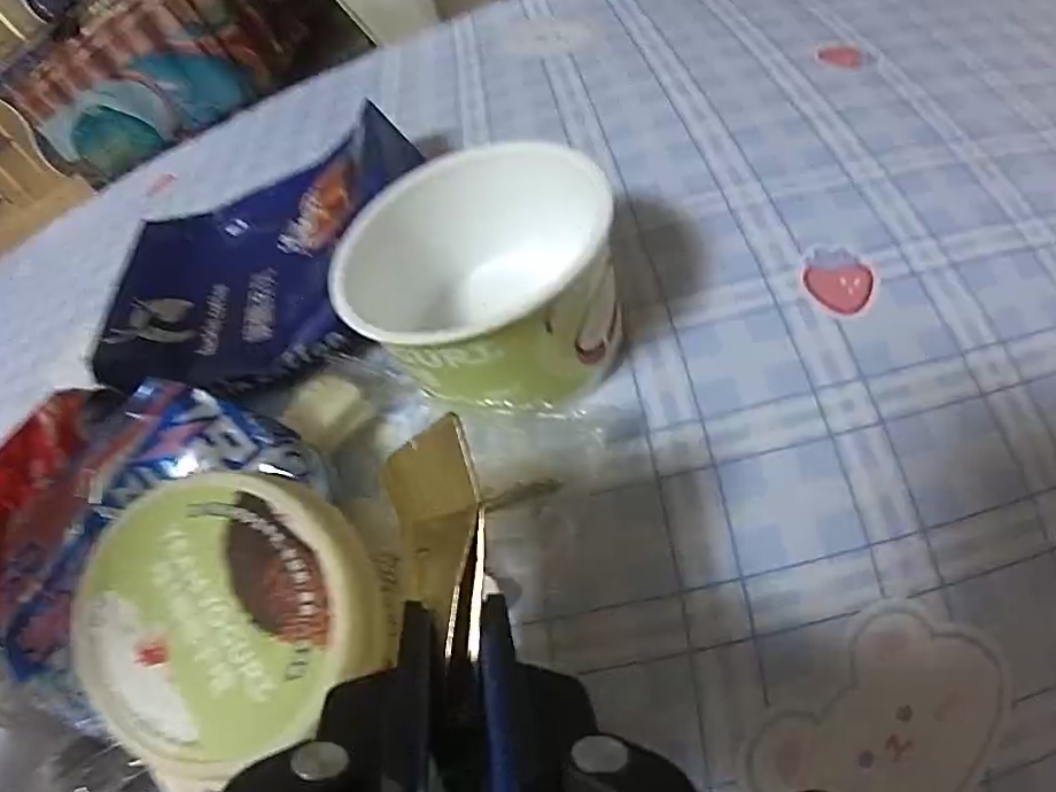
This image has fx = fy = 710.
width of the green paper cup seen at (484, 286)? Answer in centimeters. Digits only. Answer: 8.5
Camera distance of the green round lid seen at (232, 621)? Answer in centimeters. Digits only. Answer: 16.7
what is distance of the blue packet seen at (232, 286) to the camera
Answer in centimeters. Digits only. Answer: 30.1
